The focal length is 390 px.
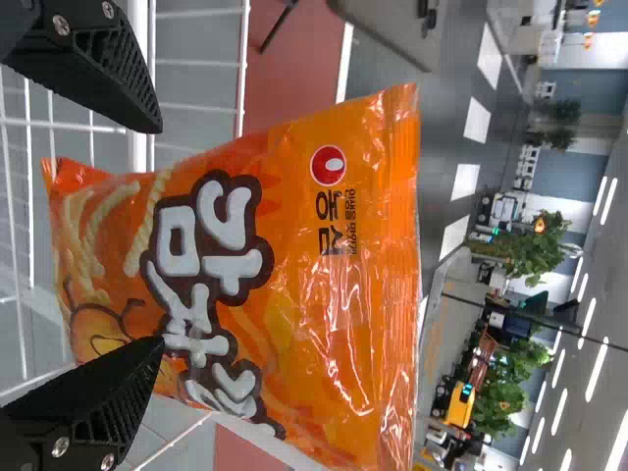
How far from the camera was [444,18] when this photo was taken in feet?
4.335

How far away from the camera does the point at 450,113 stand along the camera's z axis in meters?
4.598

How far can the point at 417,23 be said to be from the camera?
113.0 cm

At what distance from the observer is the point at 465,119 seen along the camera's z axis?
17.042 ft

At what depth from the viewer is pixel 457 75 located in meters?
4.524

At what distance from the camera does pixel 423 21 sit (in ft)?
3.809

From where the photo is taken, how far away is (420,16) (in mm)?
1131

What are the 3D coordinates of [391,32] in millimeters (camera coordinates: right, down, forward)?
(189, -522, 999)

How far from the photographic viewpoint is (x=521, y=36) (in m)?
6.046

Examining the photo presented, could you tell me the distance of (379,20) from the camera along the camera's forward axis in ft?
3.060
